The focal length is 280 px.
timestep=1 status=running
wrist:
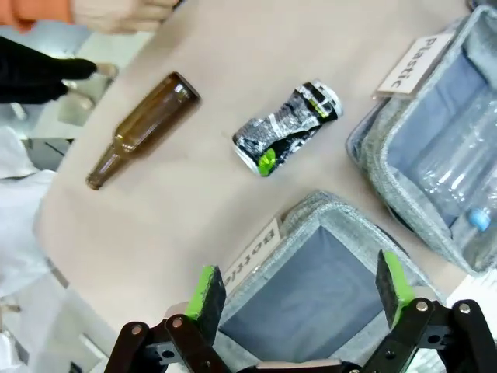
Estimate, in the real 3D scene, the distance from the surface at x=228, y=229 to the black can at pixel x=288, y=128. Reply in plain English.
Around 15.3 cm, point to point.

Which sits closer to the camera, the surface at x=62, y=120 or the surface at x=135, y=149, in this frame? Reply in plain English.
The surface at x=135, y=149, it seems.

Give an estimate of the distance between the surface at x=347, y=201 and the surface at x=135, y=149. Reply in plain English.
Around 27.4 cm.

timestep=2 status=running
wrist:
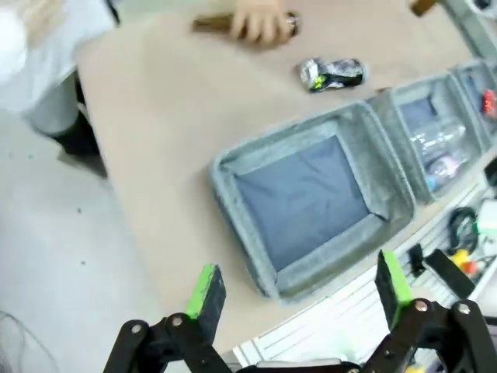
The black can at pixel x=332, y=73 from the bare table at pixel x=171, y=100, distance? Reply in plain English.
I get 29.3 cm.

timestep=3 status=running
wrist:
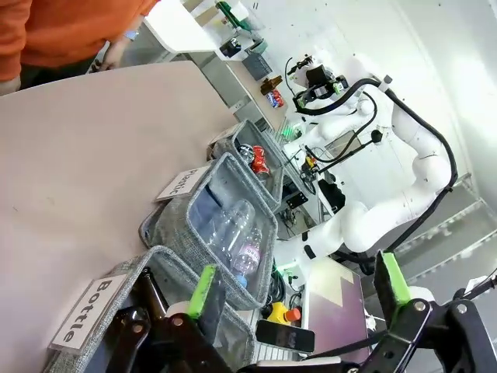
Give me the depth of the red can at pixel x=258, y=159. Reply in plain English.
92.2 cm from the camera.

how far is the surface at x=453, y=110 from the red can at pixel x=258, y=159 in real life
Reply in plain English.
roughly 325.0 cm

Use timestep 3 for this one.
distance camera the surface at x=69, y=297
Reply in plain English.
About 27.7 cm.

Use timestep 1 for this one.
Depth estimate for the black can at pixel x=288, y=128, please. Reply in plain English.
Somewhere near 30.6 cm.

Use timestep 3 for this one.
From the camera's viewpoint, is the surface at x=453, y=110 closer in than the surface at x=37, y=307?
no

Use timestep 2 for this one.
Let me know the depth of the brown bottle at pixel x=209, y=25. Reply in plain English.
I'd say 45.8 cm.

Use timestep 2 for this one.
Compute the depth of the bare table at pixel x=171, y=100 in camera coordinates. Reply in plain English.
About 43.3 cm from the camera.

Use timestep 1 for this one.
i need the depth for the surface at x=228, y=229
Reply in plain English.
It's 36.7 cm away.

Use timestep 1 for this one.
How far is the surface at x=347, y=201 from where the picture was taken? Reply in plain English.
It's about 34.2 cm away.

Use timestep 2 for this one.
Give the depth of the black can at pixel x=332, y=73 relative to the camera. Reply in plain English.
47.6 cm, roughly.

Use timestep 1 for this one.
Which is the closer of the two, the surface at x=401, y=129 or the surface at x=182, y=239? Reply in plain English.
The surface at x=401, y=129 is the nearer one.

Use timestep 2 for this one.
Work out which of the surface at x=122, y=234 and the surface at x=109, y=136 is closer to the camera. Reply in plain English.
That's the surface at x=109, y=136.

